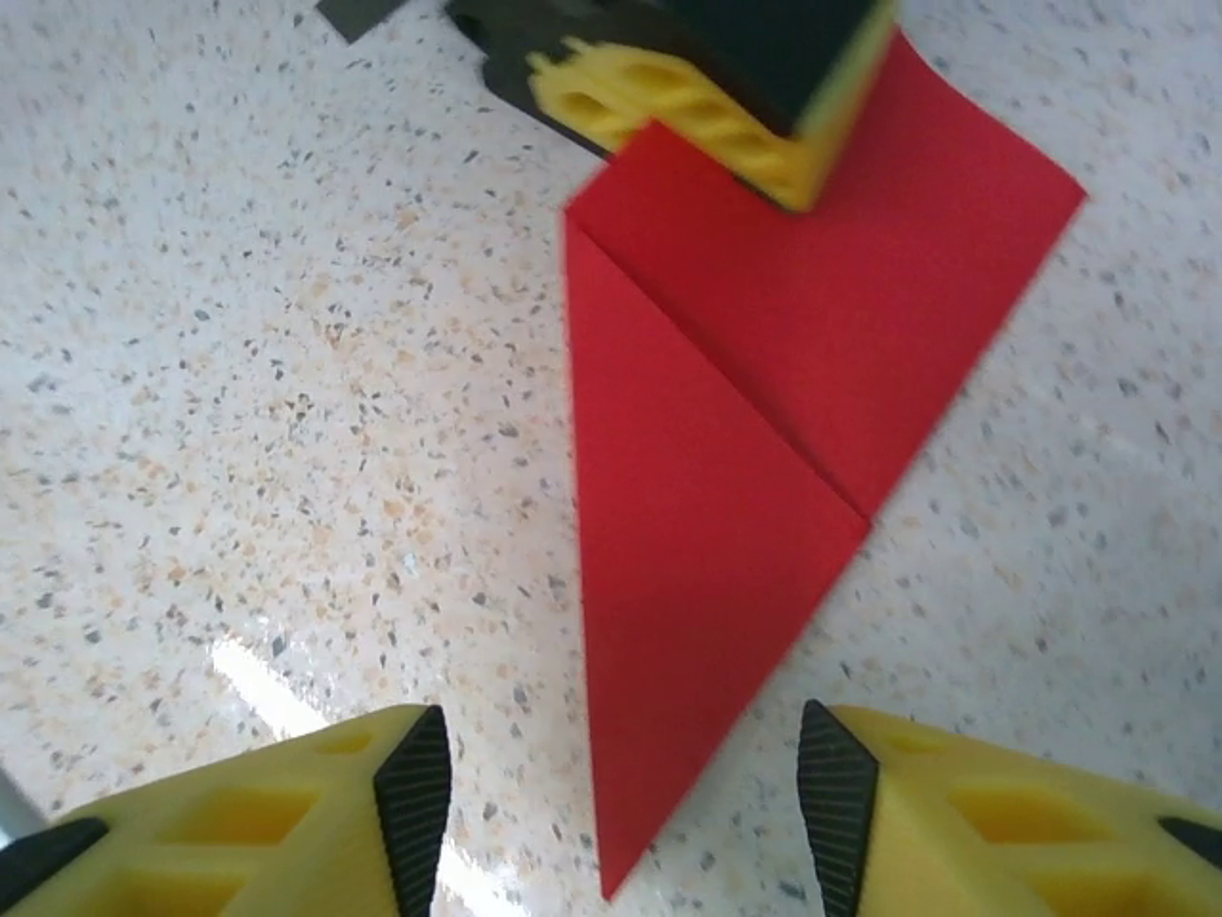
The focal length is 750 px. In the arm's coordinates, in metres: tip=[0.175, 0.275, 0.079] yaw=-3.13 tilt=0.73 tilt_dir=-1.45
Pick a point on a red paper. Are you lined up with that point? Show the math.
Red paper: at (846, 316)
Going straight down, the gripper lands at: (653, 717)
Offset right in the image ≈ 0.045 m
Offset up in the image ≈ 0.083 m
Image right, in the arm's axes = (cos(yaw), sin(yaw)) = (cos(-3.13), sin(-3.13)) = (-1.000, -0.012)
Image up, in the arm's axes = (-sin(yaw), cos(yaw)) = (0.012, -1.000)
Move = offset right × image right + offset up × image up = 0.045 × (-1.000, -0.012) + 0.083 × (0.012, -1.000) = (-0.044, -0.084) m
Target = tip + move = (0.175, 0.275) + (-0.044, -0.084) = (0.131, 0.191) m
Distance to move = √((-0.044)² + (-0.084)²) = 0.095 m
Lined up (within 0.02 m)? 0.095 ≥ 0.02, so no
